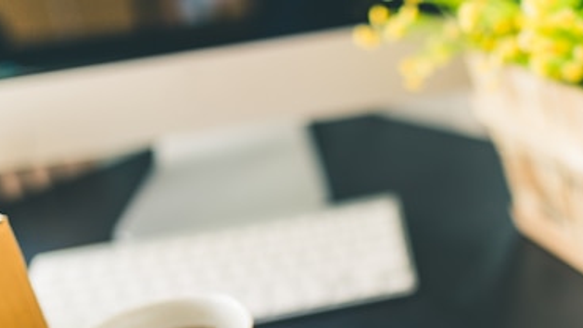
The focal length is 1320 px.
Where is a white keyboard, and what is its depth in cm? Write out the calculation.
Location: (235, 265)
Endpoints: (33, 287), (408, 246)
Apparent size = √((408 - 33)² + (287 - 246)²) = 377 px
True size ≈ 26.1 cm
Depth = focal length × true size / apparent size = 1320 × 26.1 / 377 = 91.4 cm
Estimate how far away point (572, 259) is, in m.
0.883
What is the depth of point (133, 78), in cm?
92.8
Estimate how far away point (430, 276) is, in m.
0.909
